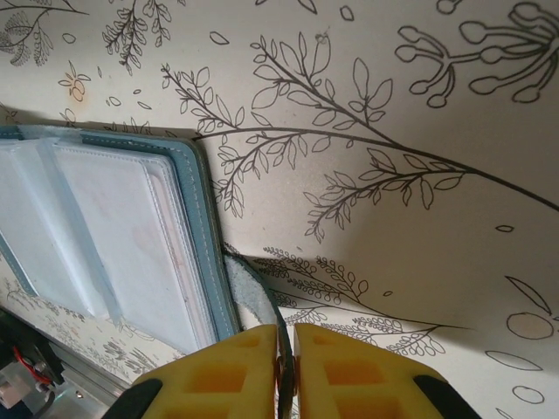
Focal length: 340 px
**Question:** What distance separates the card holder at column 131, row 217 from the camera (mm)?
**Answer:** ~124 mm

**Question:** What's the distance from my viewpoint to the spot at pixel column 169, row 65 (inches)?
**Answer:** ~3.7 in

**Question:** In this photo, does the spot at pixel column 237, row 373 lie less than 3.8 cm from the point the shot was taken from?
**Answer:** no

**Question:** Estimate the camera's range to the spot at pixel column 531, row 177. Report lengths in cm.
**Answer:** ~6.2 cm

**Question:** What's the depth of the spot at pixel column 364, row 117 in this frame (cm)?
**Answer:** ~7.3 cm

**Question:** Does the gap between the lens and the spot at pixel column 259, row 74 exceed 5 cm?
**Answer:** yes

